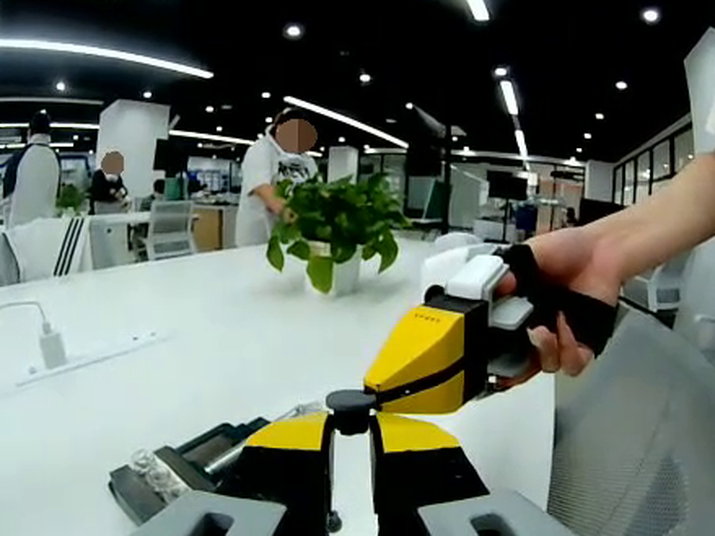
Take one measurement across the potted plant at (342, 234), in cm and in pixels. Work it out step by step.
Physical size ≈ 27.8 cm
Opposite edges: (271, 239), (392, 232)
Apparent size = √((392 − 271)² + (239 − 232)²) = 121 px
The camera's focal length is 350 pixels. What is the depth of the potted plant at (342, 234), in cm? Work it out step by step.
Distance from the camera = focal length × physical size / apparent size = 350 × 27.8 / 121 = 80.4 cm
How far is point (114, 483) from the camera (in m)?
0.167
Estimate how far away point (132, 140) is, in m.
4.098
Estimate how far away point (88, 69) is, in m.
3.110
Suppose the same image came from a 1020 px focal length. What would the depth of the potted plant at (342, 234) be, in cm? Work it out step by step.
Distance from the camera = focal length × physical size / apparent size = 1020 × 27.8 / 121 = 234.3 cm
